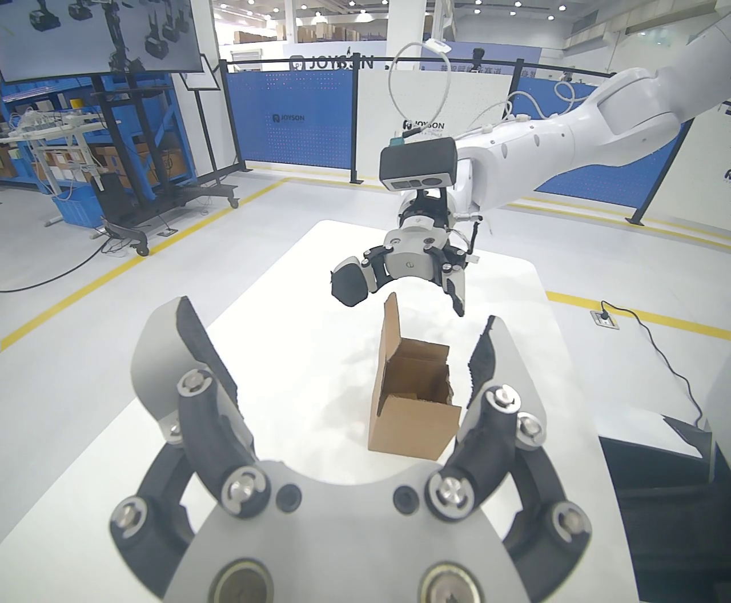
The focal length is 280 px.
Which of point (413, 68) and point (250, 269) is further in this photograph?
point (413, 68)

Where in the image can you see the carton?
(412, 390)

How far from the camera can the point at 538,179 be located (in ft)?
1.25

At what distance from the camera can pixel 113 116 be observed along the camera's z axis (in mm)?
1660

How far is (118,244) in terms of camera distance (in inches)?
75.69

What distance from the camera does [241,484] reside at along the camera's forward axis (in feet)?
0.19

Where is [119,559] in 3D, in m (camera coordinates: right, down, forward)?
(-0.205, 0.226, 0.214)

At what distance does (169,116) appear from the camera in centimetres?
237.4

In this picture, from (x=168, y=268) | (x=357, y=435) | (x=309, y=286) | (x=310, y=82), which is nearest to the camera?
(x=357, y=435)

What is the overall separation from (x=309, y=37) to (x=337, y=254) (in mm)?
5081

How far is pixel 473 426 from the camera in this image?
77 millimetres

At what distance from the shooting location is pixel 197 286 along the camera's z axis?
5.110 ft

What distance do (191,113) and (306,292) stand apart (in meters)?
3.16

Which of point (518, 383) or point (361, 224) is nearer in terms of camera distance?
point (518, 383)

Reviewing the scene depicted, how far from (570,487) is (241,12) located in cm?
554.4

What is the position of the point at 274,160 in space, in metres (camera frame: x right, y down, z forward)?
(-0.923, -1.788, 3.306)

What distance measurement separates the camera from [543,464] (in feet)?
0.24

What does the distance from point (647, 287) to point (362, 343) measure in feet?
7.43
